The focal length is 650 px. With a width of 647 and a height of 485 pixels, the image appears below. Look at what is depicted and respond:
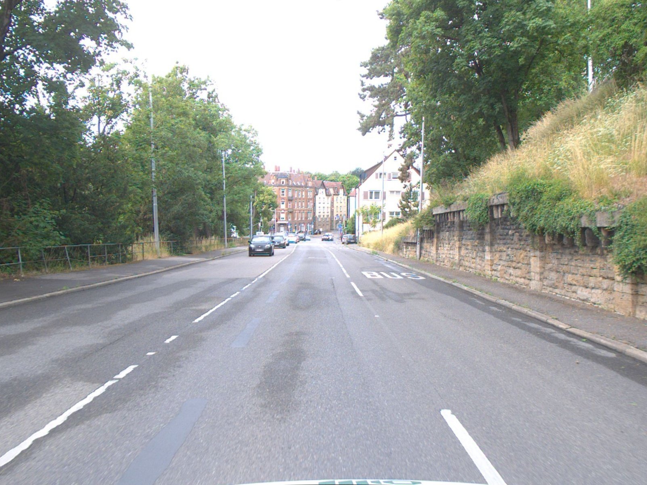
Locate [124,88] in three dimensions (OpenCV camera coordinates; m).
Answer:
(-10.22, -7.53, 33.67)

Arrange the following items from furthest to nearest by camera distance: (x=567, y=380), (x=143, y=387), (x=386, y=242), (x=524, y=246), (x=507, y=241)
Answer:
1. (x=386, y=242)
2. (x=507, y=241)
3. (x=524, y=246)
4. (x=567, y=380)
5. (x=143, y=387)

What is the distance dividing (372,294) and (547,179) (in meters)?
5.34

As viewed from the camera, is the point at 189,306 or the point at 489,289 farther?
the point at 489,289

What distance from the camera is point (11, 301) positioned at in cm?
1417

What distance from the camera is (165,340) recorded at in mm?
9263

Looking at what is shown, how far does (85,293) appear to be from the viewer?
55.6 feet

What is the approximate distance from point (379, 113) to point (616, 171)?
36.3 meters

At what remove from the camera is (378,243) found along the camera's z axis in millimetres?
60832

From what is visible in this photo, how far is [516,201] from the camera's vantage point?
18.8 m

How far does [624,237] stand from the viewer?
38.2ft

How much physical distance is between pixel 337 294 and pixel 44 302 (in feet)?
22.5

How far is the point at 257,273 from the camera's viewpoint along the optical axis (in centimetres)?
2496

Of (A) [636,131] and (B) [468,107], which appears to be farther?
(B) [468,107]

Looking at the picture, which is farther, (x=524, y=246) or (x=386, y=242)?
(x=386, y=242)

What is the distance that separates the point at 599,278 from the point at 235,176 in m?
65.2

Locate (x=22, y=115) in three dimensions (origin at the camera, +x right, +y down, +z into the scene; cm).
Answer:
(-963, -389, 2109)

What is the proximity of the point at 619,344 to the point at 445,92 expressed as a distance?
2258 cm

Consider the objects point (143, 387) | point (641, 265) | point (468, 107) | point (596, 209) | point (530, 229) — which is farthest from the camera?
point (468, 107)

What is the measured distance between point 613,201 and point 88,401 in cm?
1073

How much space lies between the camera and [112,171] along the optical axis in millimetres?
28840

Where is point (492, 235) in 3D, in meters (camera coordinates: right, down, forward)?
(5.74, -0.23, 22.11)

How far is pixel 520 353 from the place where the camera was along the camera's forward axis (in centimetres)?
881
